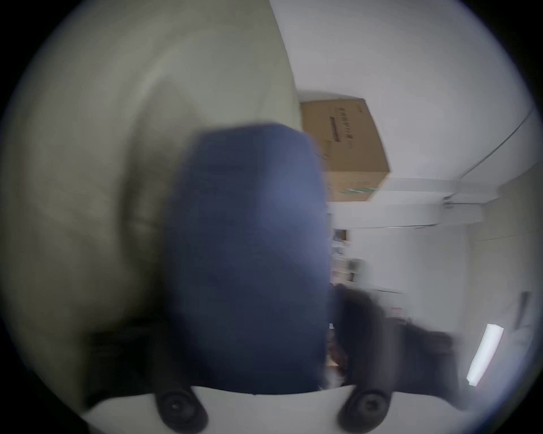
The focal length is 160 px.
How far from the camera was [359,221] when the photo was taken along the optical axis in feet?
9.964

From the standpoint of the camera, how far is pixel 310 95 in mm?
882

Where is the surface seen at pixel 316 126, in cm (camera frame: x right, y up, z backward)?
(28.2, 57.2, -87.8)

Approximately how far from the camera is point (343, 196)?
1128 mm

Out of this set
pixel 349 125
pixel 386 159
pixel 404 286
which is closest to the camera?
pixel 386 159

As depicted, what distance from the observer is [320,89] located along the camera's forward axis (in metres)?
0.814

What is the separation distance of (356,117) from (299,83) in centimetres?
42.4

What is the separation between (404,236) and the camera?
2741 mm

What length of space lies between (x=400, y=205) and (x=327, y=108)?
3188mm

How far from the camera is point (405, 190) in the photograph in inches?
83.83

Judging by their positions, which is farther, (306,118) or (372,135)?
(306,118)

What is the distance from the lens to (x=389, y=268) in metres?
2.709

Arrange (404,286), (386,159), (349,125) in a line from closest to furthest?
(386,159) < (349,125) < (404,286)

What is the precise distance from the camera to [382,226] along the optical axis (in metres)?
2.911

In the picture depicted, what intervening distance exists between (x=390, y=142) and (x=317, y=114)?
3.029ft

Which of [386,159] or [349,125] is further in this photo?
[349,125]

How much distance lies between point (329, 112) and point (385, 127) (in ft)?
2.049

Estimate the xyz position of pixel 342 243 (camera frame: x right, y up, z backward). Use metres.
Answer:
(1.361, -0.507, -2.893)

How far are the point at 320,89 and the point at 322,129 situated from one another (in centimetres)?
31.1

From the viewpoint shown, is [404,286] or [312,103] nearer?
[312,103]

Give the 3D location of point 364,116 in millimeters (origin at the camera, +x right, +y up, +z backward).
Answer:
(615, 671, -812)

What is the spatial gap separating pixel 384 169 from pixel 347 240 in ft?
8.598

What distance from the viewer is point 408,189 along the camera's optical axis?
2.094m
